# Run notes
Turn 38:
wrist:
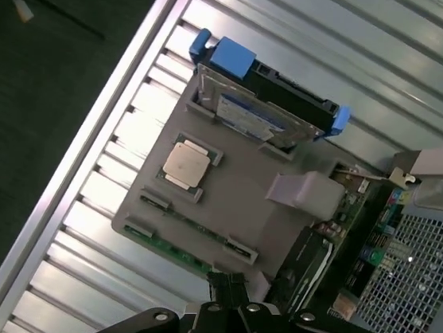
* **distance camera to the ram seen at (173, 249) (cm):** 34.4
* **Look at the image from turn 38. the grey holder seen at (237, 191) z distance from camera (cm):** 36.1
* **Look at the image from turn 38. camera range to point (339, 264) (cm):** 36.5
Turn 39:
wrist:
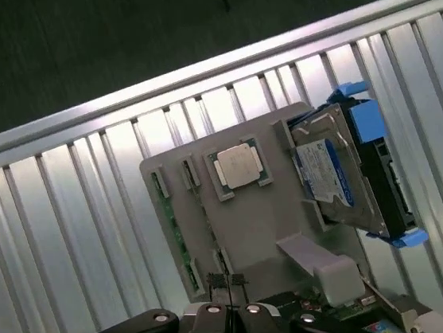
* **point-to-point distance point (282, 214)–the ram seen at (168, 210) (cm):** 13.1
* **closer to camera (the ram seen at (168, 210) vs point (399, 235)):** point (399, 235)
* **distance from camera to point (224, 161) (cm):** 34.8
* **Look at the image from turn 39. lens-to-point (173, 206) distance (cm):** 35.6
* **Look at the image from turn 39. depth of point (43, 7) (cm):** 121.0
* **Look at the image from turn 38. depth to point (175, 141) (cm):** 34.9
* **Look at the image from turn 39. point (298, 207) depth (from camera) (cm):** 36.4
